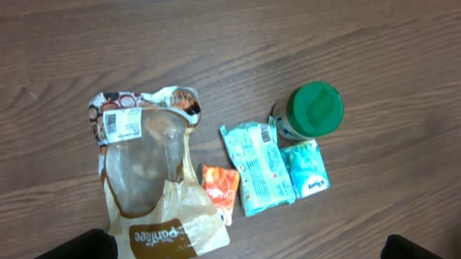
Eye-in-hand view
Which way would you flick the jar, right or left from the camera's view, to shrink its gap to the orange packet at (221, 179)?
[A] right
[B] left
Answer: [B] left
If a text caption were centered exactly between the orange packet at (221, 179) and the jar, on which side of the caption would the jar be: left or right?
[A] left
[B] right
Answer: [B] right
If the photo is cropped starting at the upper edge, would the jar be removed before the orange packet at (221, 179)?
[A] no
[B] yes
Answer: [B] yes
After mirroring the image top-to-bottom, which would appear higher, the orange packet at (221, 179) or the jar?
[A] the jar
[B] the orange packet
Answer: [B] the orange packet
